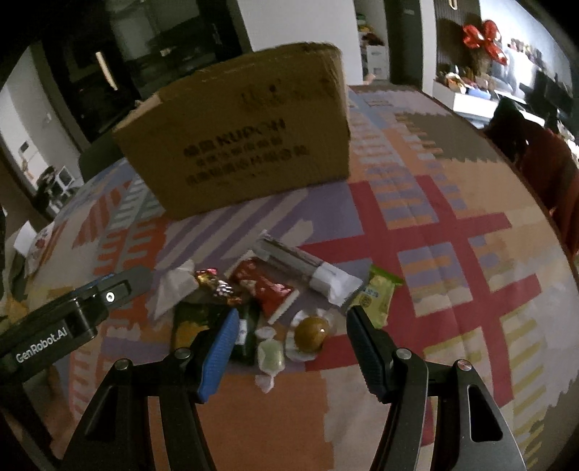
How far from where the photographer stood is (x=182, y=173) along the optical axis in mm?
209

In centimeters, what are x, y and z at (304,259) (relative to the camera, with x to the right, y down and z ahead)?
(1.0, 0.8, 18.6)

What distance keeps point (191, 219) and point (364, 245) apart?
210mm

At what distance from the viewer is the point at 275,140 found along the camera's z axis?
0.195 m

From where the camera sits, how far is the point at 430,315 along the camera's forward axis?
0.494 feet

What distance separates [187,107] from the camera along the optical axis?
0.489 feet

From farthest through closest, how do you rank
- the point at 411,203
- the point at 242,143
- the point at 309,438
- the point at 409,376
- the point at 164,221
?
the point at 164,221, the point at 411,203, the point at 242,143, the point at 309,438, the point at 409,376

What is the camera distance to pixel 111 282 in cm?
9.7

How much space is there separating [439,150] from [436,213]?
0.139 m

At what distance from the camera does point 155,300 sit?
0.210 meters

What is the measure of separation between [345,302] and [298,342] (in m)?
0.049

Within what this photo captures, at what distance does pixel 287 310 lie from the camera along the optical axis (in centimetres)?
17.8

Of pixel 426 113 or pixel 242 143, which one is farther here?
pixel 426 113

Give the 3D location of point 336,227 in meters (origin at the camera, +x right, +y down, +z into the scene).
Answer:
(0.043, -0.022, 0.215)

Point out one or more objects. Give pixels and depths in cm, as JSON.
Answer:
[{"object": "gold foil candy", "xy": [214, 284], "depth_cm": 18.2}, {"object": "red snack packet", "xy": [266, 288], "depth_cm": 17.4}, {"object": "brown cardboard box", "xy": [246, 134], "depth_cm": 18.5}, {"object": "long grey-and-white wrapped bar", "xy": [308, 270], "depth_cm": 17.9}, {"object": "round brown wrapped sweet", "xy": [311, 332], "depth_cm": 15.3}, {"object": "pale green wrapped candy", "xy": [270, 353], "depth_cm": 15.3}]

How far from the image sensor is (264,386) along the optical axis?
0.476ft

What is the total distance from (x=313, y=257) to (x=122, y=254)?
11.14 inches

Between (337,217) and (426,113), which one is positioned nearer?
(337,217)
